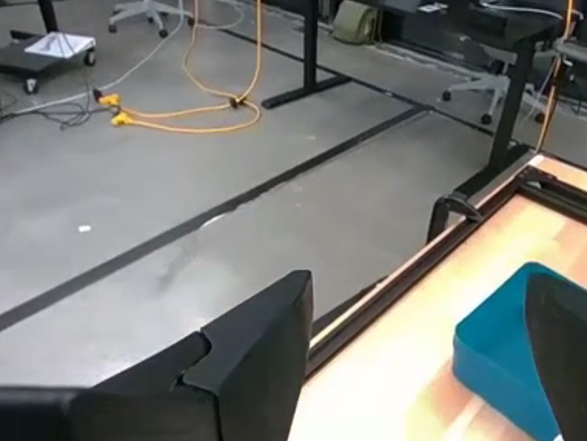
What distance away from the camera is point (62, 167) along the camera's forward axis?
253.1 cm

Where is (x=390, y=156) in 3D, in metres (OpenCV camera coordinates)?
(0.527, -0.345, 2.642)

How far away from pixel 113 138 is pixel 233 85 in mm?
912

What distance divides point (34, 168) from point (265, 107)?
1.25 m

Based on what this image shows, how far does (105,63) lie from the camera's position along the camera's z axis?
3.53m

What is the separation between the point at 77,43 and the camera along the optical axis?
3.42 m

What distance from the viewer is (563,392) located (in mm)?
84

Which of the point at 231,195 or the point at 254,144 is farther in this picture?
the point at 254,144

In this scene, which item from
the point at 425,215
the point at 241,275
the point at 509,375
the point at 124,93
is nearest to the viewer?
the point at 509,375

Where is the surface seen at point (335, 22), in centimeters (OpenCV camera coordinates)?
(36.0, -169.1, 420.0)

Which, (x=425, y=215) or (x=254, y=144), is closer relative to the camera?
(x=425, y=215)

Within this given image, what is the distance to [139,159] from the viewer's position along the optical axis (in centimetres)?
258.6

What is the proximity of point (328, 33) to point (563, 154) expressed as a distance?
7.958ft

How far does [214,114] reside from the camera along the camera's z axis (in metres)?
2.98

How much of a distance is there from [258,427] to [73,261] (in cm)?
209.4

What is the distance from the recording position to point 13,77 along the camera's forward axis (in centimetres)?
325.0

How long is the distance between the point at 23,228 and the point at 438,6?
1978 millimetres

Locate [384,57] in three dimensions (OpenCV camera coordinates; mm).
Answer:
(725, -1295, 3873)

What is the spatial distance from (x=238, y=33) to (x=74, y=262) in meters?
2.78

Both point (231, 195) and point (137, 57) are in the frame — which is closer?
point (231, 195)

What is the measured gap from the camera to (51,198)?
91.95 inches

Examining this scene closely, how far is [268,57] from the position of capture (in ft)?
12.29

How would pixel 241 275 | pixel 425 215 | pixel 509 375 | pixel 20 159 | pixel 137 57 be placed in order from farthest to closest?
1. pixel 137 57
2. pixel 20 159
3. pixel 425 215
4. pixel 241 275
5. pixel 509 375
